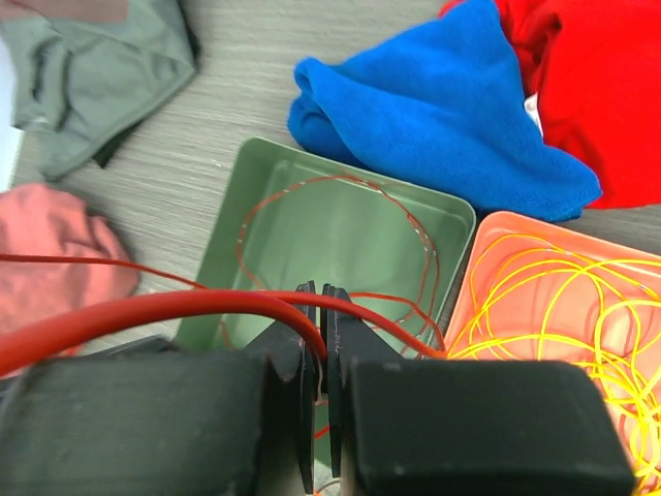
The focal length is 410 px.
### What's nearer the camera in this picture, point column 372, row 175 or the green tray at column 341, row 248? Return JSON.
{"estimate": "point column 372, row 175"}

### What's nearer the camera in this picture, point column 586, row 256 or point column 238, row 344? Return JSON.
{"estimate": "point column 586, row 256"}

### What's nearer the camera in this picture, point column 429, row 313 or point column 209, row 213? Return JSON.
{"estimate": "point column 429, row 313"}

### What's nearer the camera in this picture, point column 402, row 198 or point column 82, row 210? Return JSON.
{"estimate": "point column 402, row 198"}

